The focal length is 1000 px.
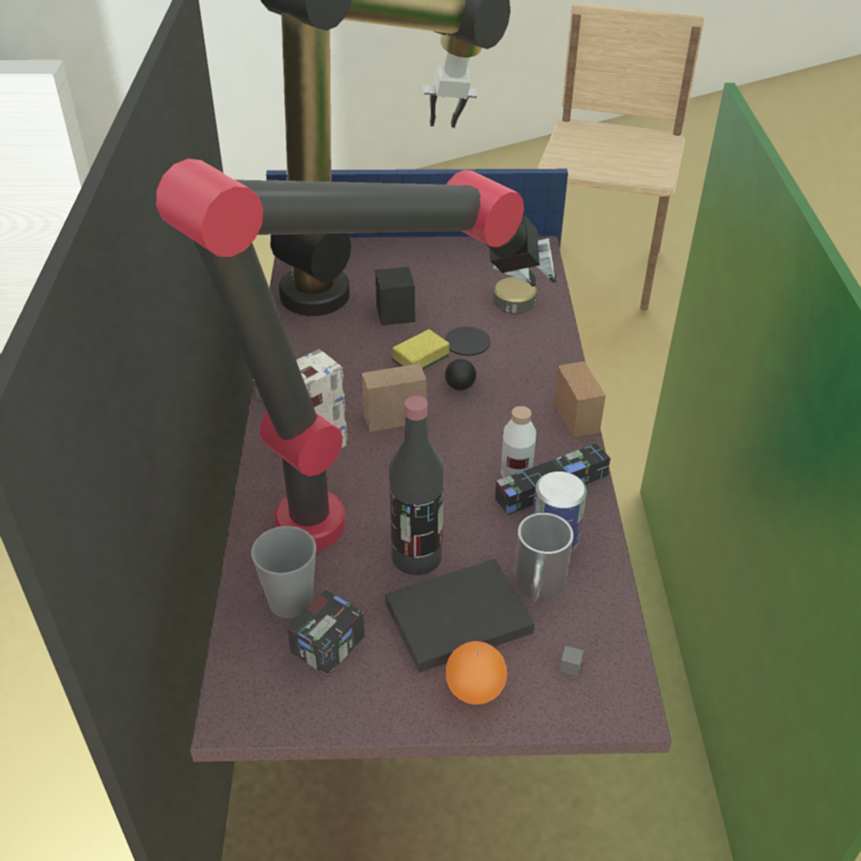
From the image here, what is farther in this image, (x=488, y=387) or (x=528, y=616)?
(x=488, y=387)

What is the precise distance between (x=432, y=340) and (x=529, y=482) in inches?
16.22

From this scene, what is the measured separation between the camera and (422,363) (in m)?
1.834

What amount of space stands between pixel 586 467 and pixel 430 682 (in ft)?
1.481

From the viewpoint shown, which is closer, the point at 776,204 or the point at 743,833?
the point at 776,204

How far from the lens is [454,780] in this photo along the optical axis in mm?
2127

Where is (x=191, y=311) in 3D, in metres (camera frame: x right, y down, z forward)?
(-0.423, -0.211, 1.774)

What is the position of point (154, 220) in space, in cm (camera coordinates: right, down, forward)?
(-41.8, -31.8, 151.9)

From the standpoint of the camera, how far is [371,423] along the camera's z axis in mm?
1705

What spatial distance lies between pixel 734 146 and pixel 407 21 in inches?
26.65

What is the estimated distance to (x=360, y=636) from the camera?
1.386 m

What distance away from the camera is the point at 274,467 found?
1651 mm

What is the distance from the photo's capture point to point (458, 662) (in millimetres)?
1287

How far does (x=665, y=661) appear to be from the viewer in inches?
92.71

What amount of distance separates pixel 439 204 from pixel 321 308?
0.682 meters

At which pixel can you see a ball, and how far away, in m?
(460, 374), 1.763 m

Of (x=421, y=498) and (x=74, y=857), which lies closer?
(x=421, y=498)

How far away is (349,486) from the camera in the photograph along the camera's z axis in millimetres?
1618
